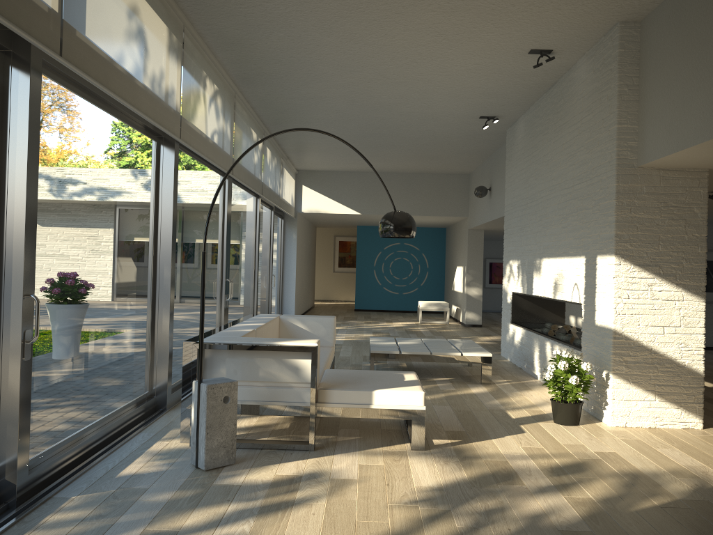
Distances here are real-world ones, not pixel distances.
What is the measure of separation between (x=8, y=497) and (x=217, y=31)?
375cm

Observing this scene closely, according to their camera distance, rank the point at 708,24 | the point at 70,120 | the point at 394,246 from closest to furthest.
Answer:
1. the point at 70,120
2. the point at 708,24
3. the point at 394,246

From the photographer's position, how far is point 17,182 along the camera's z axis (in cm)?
287

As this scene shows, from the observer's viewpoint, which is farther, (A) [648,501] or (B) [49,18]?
(A) [648,501]

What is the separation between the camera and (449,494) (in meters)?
3.15

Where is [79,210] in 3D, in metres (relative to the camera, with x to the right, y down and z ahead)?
(-1.56, -0.28, 3.48)

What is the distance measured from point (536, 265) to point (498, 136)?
8.88ft

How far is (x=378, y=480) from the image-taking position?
3.32m

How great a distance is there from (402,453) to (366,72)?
148 inches

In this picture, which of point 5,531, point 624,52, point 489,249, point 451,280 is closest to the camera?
point 5,531

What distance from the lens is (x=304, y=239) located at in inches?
550

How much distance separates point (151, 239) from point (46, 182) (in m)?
1.56

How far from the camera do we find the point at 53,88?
3172 mm

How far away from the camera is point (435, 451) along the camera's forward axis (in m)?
3.89

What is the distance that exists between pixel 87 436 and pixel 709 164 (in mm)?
4539

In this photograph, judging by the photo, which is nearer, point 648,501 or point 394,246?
point 648,501

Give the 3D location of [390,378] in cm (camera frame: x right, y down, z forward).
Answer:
(24, 83, 432)

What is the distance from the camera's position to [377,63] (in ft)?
18.9

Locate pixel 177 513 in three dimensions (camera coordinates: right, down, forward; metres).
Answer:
(-0.82, 1.16, 2.82)

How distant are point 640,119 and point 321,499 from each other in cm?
356

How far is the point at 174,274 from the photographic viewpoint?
190 inches

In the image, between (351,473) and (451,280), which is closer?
(351,473)

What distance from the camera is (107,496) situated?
118 inches
